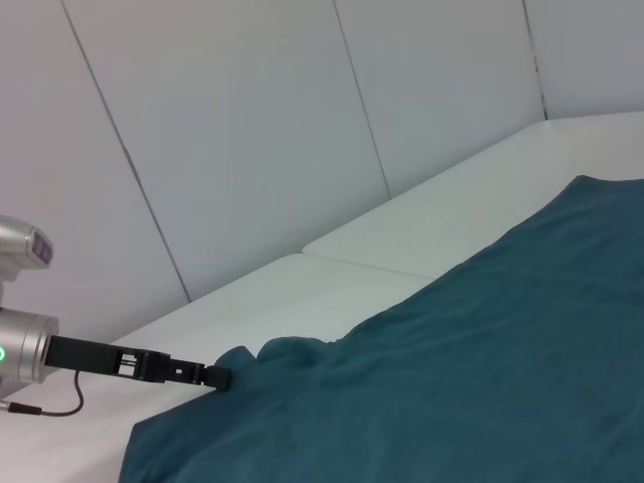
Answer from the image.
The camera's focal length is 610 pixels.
In camera coordinates, the point at (462, 171) has a depth of 1054 mm.
Seen from the camera, the point at (217, 242) lies at a depth of 925 mm.
Along the camera's viewing axis, the point at (428, 40) is 1065 mm out.
The depth of the point at (152, 244) is 875 mm.
Measured point to point, the point at (111, 244) and the point at (217, 242) are 153 mm apart.
